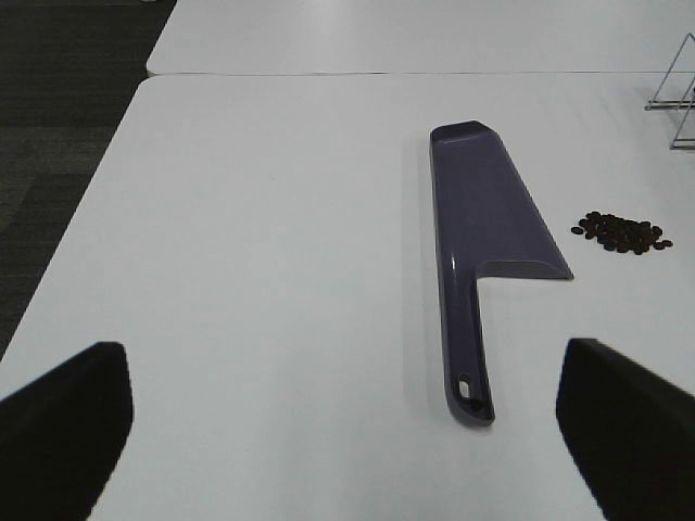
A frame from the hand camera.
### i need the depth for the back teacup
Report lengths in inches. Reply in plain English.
No back teacup in view, so I can't say.

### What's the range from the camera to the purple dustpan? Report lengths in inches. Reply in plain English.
It's about 19.9in away.

